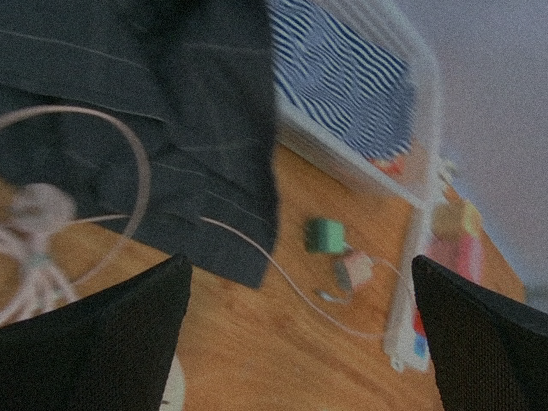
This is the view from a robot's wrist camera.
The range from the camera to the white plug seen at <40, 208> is 27.2 centimetres.
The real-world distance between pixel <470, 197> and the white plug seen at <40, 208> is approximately 76.9 centimetres.
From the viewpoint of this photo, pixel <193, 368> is 34.7 centimetres away.
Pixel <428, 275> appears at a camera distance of 12.0 centimetres.
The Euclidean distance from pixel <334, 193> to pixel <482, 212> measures 47.7 centimetres.
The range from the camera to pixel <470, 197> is 76.7 centimetres.
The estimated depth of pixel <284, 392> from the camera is 40.3 centimetres.
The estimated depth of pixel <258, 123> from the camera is 32.5 centimetres.
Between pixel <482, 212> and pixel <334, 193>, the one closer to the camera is pixel <334, 193>.
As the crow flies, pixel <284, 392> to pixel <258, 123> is 28.9 centimetres.
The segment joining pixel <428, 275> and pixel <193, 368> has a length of 29.0 centimetres.
